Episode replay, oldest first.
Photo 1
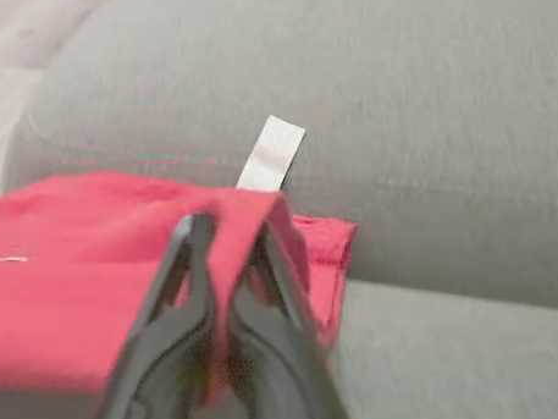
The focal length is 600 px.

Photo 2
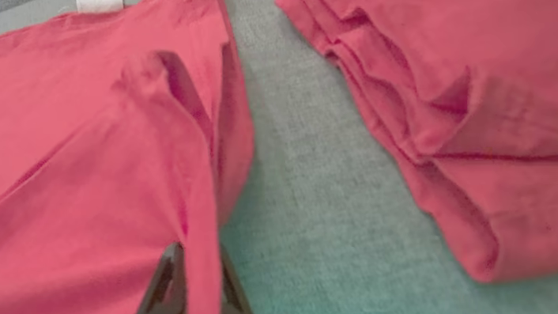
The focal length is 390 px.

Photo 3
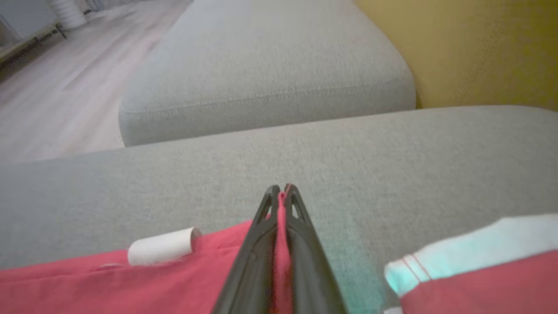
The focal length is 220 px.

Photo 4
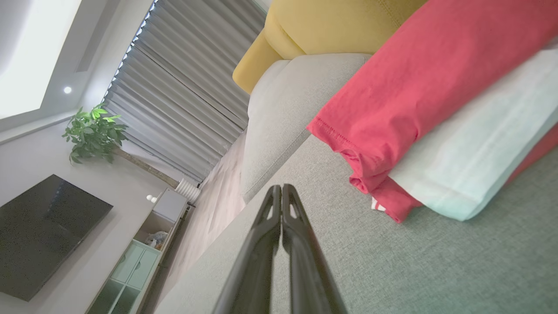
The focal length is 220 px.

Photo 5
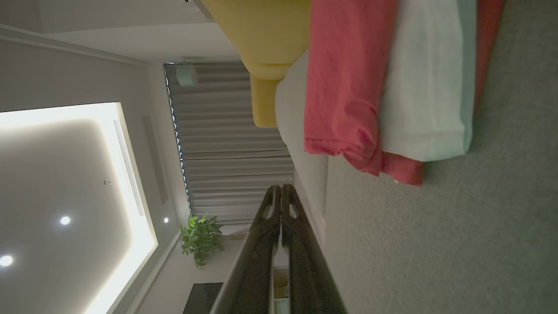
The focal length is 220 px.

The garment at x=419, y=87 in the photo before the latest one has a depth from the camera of 6.1 inches.
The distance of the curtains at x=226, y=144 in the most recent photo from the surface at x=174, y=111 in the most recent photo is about 38.7 inches.
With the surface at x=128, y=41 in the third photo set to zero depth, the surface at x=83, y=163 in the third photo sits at -55.5 inches.
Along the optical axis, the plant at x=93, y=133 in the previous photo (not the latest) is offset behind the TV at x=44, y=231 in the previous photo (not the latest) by 33.7 inches.
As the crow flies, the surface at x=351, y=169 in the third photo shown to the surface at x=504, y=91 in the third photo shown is 12.5 inches.
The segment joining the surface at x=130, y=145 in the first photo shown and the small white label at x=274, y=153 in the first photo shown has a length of 3.8 inches.
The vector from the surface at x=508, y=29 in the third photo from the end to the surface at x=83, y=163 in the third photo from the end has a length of 21.5 inches.
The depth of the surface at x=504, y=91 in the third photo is 11.8 inches.
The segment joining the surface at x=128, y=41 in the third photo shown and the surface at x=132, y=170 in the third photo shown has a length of 81.0 inches.
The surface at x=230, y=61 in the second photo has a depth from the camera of 6.4 inches.
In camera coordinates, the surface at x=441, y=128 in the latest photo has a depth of 4.7 inches.
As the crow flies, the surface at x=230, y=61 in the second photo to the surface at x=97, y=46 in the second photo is 3.6 inches.
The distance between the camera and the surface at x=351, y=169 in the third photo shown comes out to 7.2 inches.
